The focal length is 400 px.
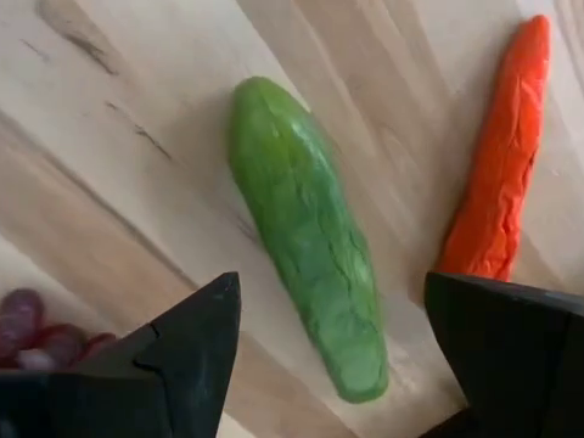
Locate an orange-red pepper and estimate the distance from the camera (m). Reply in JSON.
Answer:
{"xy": [499, 170], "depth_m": 0.162}

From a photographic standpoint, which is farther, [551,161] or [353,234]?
[551,161]

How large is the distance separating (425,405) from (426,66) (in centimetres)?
19.8

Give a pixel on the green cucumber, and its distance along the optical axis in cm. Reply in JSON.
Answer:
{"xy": [303, 248], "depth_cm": 14.6}

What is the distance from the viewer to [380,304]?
20.6 cm

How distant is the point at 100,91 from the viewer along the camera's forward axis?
0.148 metres

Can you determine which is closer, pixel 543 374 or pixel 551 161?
pixel 543 374

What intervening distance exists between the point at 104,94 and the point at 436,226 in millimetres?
155

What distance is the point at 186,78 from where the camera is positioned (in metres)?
0.150

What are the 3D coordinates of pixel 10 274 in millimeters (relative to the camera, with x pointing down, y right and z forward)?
(24, -123, 172)

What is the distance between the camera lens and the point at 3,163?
0.154 m

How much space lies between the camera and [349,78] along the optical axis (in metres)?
0.158

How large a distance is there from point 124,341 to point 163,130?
0.108m

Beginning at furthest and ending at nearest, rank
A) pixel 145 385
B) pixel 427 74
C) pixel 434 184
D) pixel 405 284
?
pixel 405 284 → pixel 434 184 → pixel 427 74 → pixel 145 385

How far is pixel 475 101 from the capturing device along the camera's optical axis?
16.9 cm

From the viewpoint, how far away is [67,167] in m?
0.158

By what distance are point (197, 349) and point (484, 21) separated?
16.3 centimetres

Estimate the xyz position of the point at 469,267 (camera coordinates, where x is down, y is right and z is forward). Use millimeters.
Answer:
(22, 79, 174)

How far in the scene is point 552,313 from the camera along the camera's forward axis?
67 mm
